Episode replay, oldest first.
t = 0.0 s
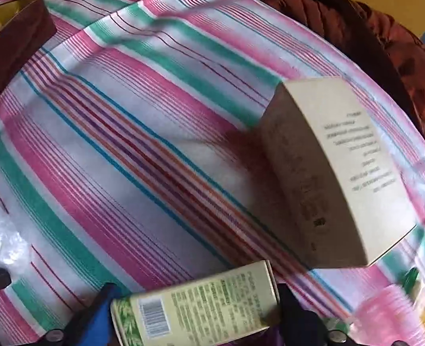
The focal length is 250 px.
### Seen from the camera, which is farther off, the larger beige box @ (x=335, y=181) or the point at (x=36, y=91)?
the point at (x=36, y=91)

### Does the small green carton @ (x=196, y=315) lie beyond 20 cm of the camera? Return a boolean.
false

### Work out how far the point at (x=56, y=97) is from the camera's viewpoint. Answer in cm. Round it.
16 cm

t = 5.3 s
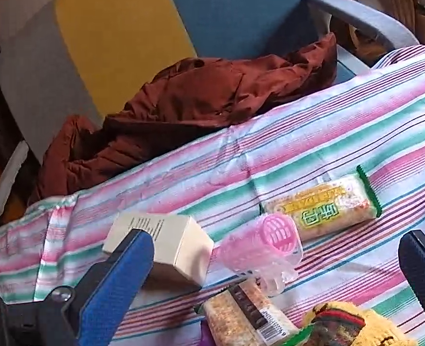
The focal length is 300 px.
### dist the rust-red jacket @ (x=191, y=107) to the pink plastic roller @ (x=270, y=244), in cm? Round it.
35 cm

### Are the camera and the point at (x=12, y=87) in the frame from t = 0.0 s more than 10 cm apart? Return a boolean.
true

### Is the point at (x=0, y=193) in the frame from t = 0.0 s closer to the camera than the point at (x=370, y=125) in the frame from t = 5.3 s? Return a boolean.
true

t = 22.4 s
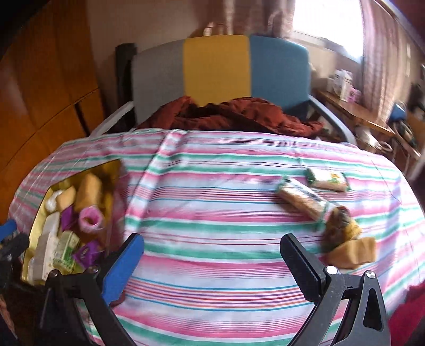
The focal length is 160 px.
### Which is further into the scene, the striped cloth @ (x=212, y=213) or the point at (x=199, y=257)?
the striped cloth @ (x=212, y=213)

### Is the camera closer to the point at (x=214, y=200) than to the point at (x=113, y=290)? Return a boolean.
false

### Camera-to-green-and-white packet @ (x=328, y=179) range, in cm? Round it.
28 cm

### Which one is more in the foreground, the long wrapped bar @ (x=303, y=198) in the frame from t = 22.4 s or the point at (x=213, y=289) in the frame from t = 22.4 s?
the point at (x=213, y=289) in the frame from t = 22.4 s

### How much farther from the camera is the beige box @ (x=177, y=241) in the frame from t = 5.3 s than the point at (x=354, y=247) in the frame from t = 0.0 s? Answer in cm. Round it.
16 cm

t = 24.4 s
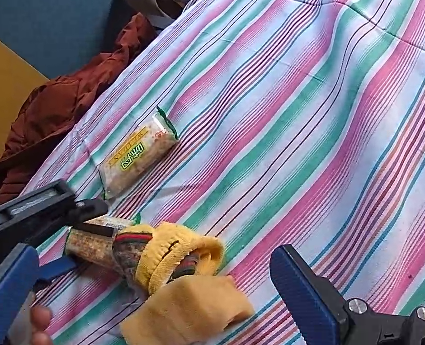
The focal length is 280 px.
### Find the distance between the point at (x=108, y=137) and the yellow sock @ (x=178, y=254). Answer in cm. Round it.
23 cm

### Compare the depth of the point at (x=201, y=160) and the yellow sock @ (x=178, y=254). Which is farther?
the point at (x=201, y=160)

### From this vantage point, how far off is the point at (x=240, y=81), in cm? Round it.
28 cm

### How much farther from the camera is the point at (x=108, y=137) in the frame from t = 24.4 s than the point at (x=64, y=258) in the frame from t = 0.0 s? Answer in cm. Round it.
24 cm

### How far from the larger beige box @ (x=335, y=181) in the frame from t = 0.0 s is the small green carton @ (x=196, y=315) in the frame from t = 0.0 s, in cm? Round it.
8 cm

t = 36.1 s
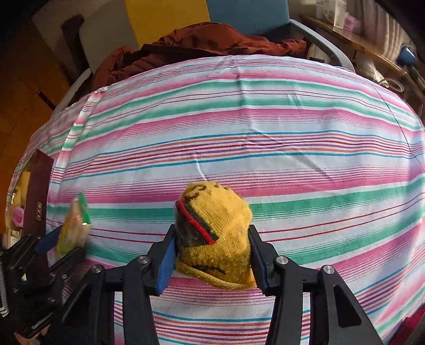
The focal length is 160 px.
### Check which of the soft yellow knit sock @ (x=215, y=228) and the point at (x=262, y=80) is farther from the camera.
the point at (x=262, y=80)

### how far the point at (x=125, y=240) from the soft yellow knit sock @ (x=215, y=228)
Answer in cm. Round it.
11 cm

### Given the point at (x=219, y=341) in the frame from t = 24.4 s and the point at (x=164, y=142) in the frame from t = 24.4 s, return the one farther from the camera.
the point at (x=164, y=142) in the frame from t = 24.4 s

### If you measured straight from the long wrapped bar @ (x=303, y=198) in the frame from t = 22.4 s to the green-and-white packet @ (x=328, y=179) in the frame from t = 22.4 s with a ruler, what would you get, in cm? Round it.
10 cm

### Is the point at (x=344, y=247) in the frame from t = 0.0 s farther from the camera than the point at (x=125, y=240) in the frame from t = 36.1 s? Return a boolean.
false

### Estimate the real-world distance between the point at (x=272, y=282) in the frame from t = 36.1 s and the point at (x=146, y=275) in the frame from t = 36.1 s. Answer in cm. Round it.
6 cm

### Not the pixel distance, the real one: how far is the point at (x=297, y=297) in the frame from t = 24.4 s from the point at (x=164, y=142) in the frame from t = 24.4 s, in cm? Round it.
21 cm

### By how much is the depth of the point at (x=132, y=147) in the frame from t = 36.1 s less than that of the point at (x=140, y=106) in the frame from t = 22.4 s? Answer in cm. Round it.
74 cm

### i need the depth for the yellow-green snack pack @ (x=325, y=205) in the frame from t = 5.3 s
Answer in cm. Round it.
25 cm

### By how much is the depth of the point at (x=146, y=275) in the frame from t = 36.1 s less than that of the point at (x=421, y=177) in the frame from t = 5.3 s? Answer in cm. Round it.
17 cm

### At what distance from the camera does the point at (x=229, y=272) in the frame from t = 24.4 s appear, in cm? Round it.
20 cm

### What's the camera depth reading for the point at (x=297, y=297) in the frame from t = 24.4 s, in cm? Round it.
9 cm

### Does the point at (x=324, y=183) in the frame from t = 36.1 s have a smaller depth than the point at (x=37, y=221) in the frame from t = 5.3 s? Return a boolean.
true

